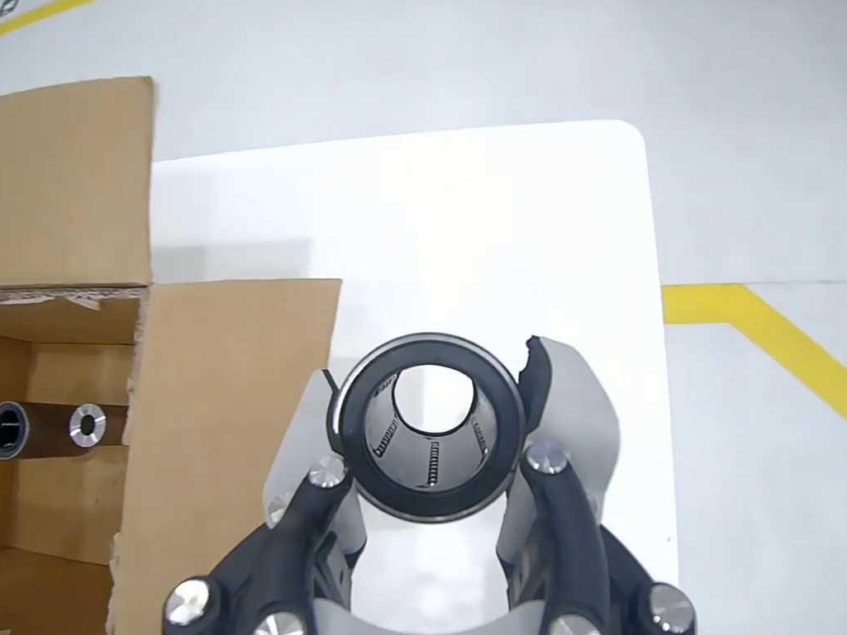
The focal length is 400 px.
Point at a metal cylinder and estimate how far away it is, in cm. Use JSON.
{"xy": [19, 432], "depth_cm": 31.5}
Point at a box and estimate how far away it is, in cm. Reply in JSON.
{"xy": [56, 561], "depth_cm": 35.5}
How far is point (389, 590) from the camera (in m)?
0.340
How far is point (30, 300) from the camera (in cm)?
23.7
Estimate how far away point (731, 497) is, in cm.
84.4
